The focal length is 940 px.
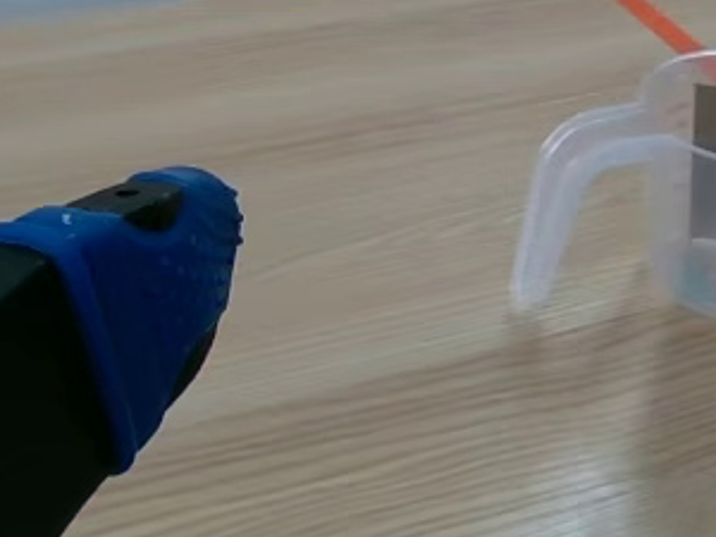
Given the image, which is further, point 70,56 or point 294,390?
point 70,56

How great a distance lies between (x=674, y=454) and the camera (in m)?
0.319

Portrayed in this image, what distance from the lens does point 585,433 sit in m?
0.330

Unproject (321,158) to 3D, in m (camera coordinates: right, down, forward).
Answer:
(-0.018, -0.056, 0.485)

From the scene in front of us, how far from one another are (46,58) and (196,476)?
1.158 ft

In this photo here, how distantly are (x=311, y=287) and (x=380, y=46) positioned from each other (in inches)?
9.13

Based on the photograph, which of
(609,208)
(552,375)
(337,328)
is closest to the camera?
(552,375)

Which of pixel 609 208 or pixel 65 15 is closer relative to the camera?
pixel 609 208

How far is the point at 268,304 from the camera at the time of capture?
1.309ft

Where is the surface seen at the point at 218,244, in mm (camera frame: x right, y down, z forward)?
(-16, -3, 118)

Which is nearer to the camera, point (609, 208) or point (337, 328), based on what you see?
point (337, 328)

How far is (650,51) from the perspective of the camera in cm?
56.4

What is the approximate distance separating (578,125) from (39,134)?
0.304 metres

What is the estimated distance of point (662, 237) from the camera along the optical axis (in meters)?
0.361

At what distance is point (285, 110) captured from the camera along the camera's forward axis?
52.6cm

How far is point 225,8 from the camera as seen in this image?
25.12 inches

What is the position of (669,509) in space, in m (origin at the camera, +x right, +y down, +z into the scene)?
(0.103, 0.080, 0.302)

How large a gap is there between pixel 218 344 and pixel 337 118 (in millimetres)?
182

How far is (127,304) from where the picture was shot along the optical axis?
10.3cm

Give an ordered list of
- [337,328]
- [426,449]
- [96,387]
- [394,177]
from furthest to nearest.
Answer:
[394,177]
[337,328]
[426,449]
[96,387]

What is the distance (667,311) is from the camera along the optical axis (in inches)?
14.83

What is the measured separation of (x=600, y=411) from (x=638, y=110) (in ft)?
0.373

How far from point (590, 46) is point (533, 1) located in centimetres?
7.9
